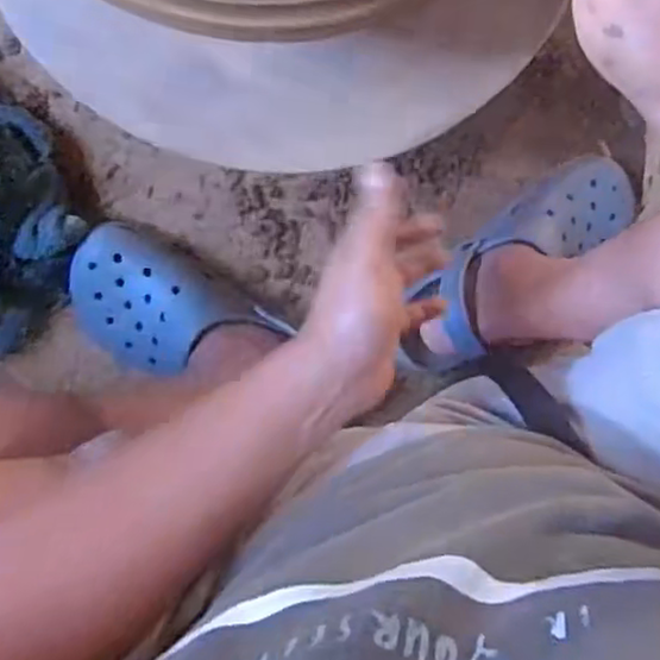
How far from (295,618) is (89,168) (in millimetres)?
552

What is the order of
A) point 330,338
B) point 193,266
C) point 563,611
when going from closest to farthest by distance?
point 563,611 < point 330,338 < point 193,266

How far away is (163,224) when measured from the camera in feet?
2.458

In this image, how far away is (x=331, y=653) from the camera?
269mm

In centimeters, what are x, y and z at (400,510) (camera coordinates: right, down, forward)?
(3.3, 7.5, 35.8)

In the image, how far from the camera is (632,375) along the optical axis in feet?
1.469

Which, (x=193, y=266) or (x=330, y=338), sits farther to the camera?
(x=193, y=266)

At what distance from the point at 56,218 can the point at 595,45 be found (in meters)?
0.548

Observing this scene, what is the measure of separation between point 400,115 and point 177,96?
148 mm

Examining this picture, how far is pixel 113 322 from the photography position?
2.320 ft

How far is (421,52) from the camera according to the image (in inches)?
17.74

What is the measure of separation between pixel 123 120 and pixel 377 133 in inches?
6.60

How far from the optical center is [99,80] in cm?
47.7

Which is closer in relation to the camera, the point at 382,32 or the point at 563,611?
the point at 563,611

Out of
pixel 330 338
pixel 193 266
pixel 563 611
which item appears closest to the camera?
pixel 563 611

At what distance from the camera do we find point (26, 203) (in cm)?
67.6

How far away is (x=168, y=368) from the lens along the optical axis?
2.320 feet

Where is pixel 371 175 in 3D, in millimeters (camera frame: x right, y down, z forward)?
(26, -97, 456)

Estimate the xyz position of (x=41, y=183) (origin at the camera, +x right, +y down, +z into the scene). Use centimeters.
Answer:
(-25.1, -13.4, 68.1)

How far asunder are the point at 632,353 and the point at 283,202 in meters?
0.387

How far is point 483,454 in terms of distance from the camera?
1.297 feet

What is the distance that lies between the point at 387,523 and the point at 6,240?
0.472 m
